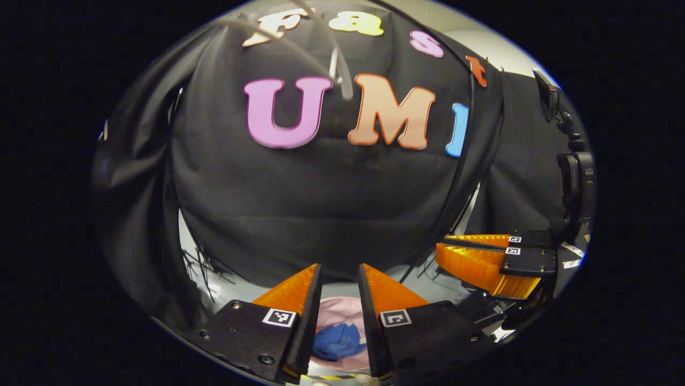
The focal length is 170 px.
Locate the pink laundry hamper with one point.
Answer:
(342, 310)

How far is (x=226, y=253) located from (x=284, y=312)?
842mm

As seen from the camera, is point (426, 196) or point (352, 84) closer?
point (352, 84)

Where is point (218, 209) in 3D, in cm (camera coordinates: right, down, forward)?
(-49.7, 6.5, 55.1)

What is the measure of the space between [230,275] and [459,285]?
1.750 meters

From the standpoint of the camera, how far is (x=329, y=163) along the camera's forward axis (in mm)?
562

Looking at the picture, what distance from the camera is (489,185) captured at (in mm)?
659

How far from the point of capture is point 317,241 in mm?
693

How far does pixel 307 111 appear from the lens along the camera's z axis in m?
0.476

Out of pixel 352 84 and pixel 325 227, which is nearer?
pixel 352 84

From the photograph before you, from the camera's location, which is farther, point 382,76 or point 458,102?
point 458,102

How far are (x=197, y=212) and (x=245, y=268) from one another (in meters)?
0.415

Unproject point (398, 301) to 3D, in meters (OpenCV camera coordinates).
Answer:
(0.033, 0.072, 0.080)

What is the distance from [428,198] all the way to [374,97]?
53.1 centimetres

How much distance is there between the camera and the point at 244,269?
71.6cm

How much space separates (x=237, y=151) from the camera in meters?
0.490

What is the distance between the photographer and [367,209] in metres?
0.673

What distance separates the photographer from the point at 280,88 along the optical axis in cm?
42.8

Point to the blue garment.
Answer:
[337, 340]

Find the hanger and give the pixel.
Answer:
(336, 34)
